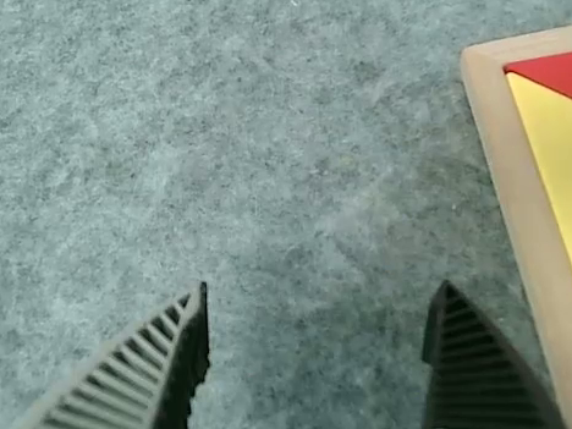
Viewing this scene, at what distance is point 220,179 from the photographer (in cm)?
17.8

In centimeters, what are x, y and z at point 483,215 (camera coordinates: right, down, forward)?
(5.6, 0.0, 16.0)

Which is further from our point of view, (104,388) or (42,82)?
(42,82)

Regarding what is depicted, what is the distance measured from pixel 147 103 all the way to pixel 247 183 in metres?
0.052

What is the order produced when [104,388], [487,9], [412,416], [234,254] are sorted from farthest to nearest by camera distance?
[487,9]
[234,254]
[412,416]
[104,388]

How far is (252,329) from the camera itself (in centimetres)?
15.7

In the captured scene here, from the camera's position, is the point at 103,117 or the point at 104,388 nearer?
the point at 104,388

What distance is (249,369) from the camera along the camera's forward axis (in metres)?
0.153

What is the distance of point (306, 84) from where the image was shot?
0.616ft

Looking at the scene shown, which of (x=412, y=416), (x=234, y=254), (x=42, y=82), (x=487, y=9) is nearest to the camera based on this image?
(x=412, y=416)

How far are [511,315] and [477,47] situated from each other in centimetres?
8.5

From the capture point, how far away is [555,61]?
0.558ft

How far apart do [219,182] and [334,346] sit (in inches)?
2.48

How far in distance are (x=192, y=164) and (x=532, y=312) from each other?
109 mm

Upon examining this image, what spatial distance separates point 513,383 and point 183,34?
0.168 metres

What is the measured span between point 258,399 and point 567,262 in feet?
0.291

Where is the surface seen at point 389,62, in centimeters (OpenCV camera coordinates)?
(3.4, -5.1, 18.5)

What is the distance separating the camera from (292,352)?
0.502ft

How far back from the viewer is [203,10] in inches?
8.27

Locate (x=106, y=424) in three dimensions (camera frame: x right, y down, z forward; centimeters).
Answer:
(-2.7, 3.2, 8.4)

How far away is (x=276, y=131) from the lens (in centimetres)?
18.2

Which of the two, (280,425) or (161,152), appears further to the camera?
(161,152)

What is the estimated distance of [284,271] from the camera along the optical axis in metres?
0.162
